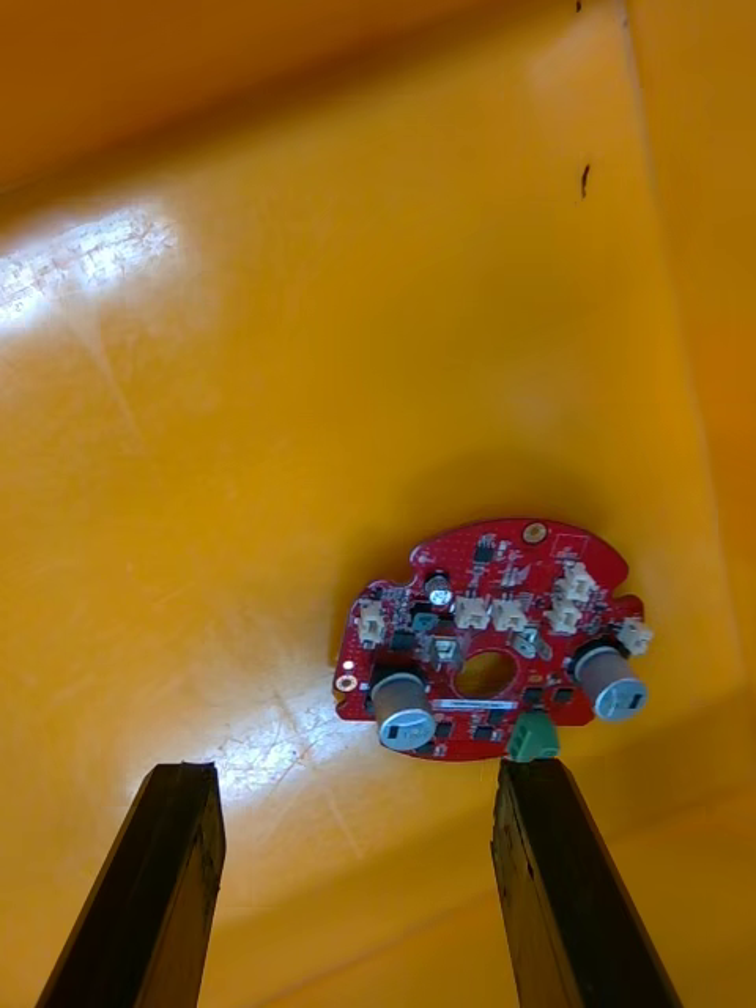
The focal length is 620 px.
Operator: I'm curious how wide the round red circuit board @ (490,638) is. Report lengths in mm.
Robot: 91 mm
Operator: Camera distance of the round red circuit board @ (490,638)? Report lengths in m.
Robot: 0.180 m
